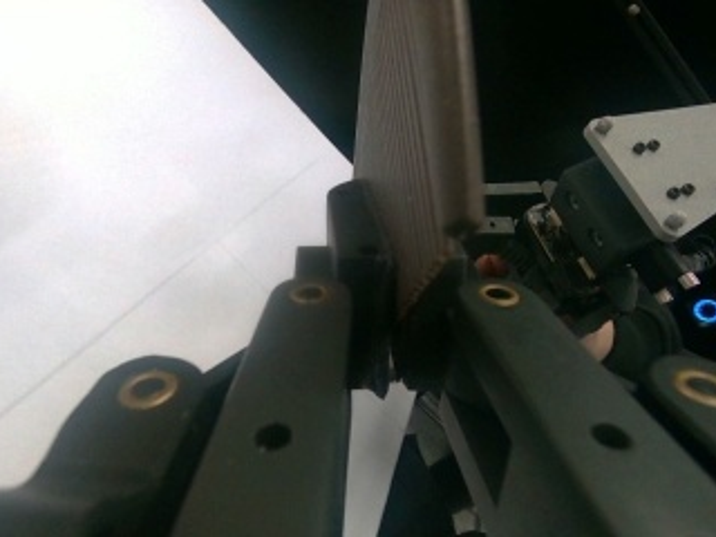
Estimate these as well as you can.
Range to the spot at pixel [692, 171]? Answer in a sentence. That's 19.8 cm.
Range to the spot at pixel [347, 159]? Answer in a sentence. That's 54.3 cm.
Range to the spot at pixel [462, 406]? Answer in a sentence. That's 8.6 cm.
Range to the spot at pixel [110, 25]? Answer in a sentence. That's 37.9 cm.
Range to the spot at pixel [104, 34]? Answer in a sentence. That's 36.7 cm.
Range to the spot at pixel [287, 164]? Answer in a sentence. That's 45.4 cm.
please estimate depth for the spot at pixel [262, 153]
Tell me briefly. Maybe 43.3 cm.
